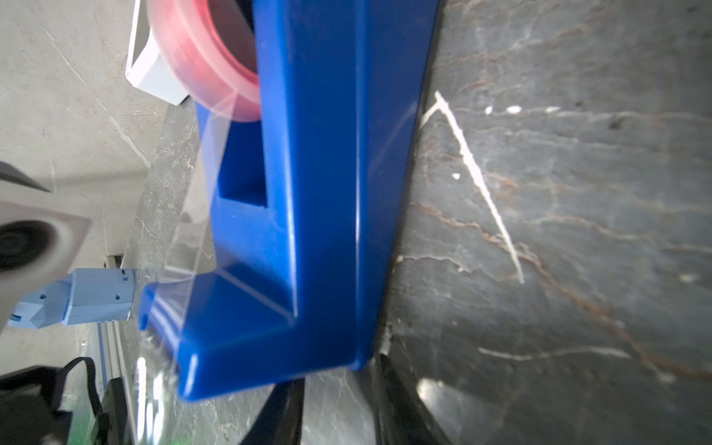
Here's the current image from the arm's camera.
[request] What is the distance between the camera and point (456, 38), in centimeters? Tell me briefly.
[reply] Point (456, 38) appears at a camera distance of 9.4 cm.
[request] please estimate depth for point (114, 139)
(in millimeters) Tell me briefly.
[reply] The depth of point (114, 139) is 361 mm.
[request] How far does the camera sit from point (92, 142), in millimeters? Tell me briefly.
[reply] The estimated depth of point (92, 142) from the camera is 348 mm.
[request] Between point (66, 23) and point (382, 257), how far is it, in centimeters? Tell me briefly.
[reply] Measured point to point, point (382, 257) and point (66, 23) are 45.5 cm apart.
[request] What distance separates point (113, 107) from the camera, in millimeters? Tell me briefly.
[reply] Point (113, 107) sits 345 mm from the camera.
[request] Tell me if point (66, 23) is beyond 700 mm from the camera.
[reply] No
